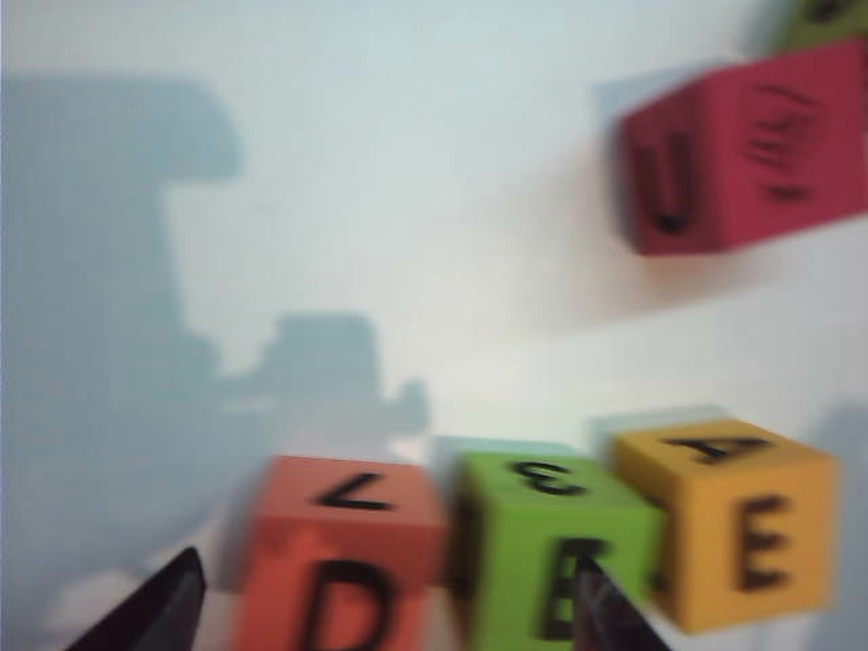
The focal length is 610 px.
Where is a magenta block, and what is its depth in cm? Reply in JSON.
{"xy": [749, 155], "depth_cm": 16.9}
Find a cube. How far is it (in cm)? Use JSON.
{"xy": [746, 494], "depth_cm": 18.3}
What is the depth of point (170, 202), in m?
0.193
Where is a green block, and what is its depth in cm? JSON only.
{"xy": [535, 511], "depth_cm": 17.2}
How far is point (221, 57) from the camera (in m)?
0.191
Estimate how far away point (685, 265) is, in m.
0.224
